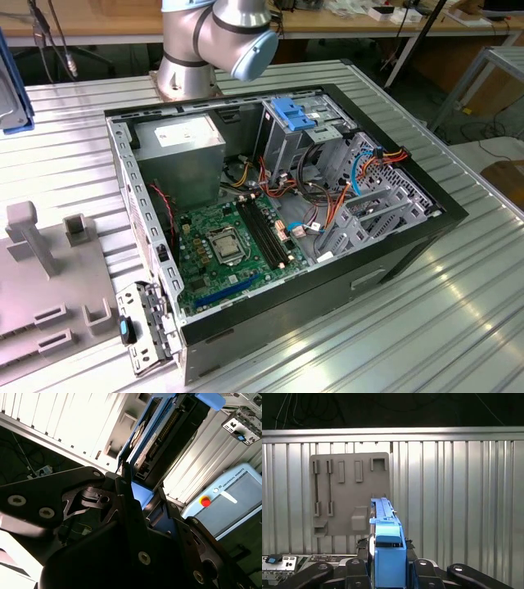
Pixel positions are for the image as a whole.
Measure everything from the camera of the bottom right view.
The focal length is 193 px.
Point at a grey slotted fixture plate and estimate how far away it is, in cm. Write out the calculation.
Position in the image: (345, 497)
Edge pixels: (349, 454), (352, 535)
Size in pixels = √((352 - 349)² + (535 - 454)²) = 81 px
Actual size ≈ 21.6 cm
Distance from the camera = focal length · actual size / size in pixels = 193 · 21.6 / 81 = 51.5 cm
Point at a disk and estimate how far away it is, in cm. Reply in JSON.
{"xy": [386, 526], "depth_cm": 14.0}
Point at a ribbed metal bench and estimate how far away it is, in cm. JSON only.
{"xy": [456, 502], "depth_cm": 50.7}
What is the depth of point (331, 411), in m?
1.327
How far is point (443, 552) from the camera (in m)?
0.511
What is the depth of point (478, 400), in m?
1.295
